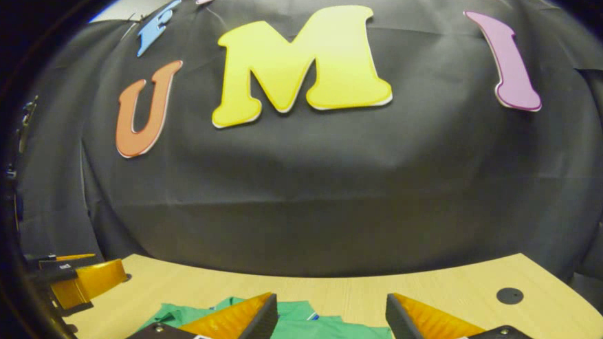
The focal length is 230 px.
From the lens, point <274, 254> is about 412 mm away.
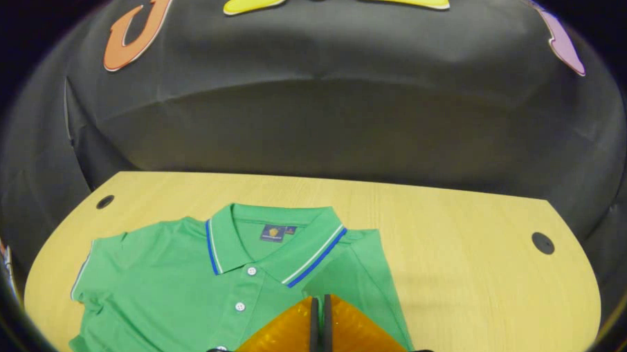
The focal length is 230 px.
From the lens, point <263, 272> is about 197 mm away.
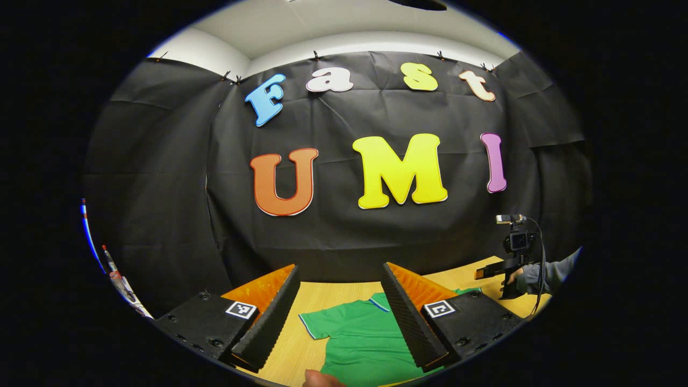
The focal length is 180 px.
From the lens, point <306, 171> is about 648 mm away.
